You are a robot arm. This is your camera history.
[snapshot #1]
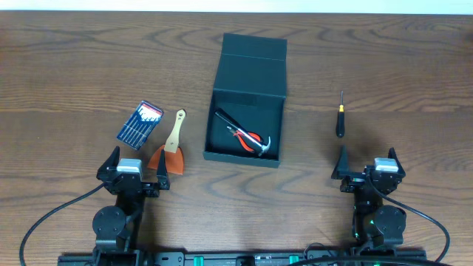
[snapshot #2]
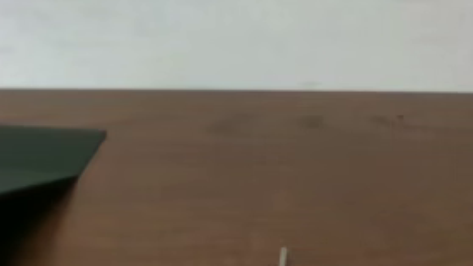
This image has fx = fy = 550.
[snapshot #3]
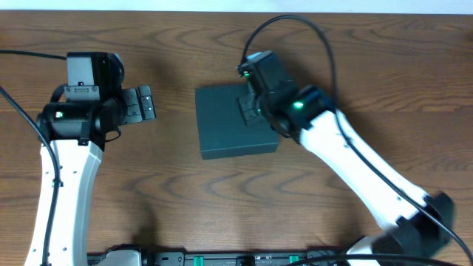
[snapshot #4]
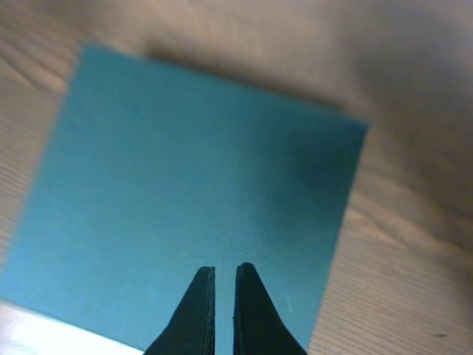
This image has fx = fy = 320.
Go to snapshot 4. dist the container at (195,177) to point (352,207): 156 mm
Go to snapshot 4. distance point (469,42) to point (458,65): 25 mm
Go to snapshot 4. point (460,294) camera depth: 287 mm
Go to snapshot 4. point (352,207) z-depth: 291 mm
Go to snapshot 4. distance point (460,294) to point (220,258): 224 mm
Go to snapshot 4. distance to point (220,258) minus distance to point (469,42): -112 mm
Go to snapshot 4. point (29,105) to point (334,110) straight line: 288 mm
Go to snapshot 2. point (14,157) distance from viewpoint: 489 mm
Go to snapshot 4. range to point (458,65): 310 mm
